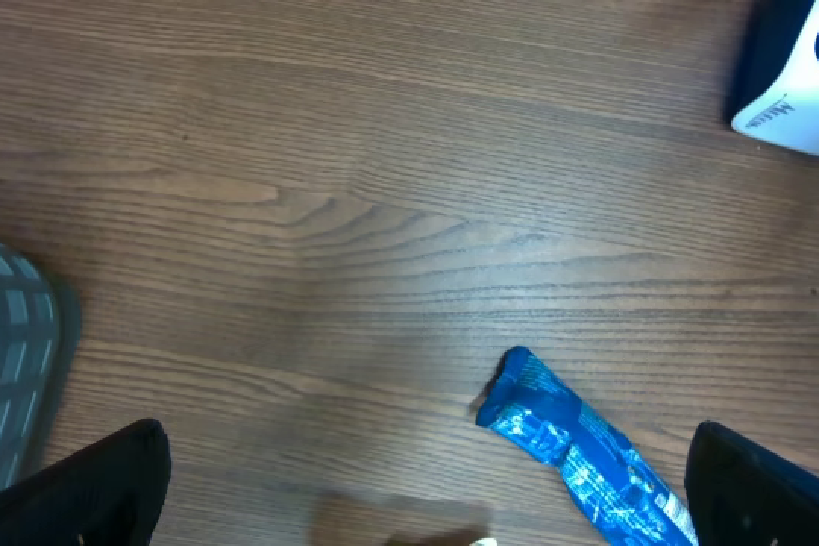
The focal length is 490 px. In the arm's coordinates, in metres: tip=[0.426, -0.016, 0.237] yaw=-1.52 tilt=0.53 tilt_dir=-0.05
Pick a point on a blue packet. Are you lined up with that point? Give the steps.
Blue packet: pixel (533, 410)
Going straight down, the gripper lands at: (400, 349)
Error right in the image ~ 0.082 m
Error up in the image ~ -0.035 m
Image right, in the arm's axes = (cos(yaw), sin(yaw)) = (cos(-1.52), sin(-1.52)) = (0.051, -0.999)
Image up, in the arm's axes = (-sin(yaw), cos(yaw)) = (0.999, 0.051)
Move = error right * image right + error up * image up = 0.082 * (0.051, -0.999) + (-0.035) * (0.999, 0.051) = (-0.031, -0.084) m
Goal = tip + move = (0.426, -0.016) + (-0.031, -0.084) = (0.395, -0.100) m
Distance to move = sqrt((-0.031)**2 + (-0.084)**2) = 0.090 m
Lined up (within 0.02 m)? 0.090 >= 0.02, so no
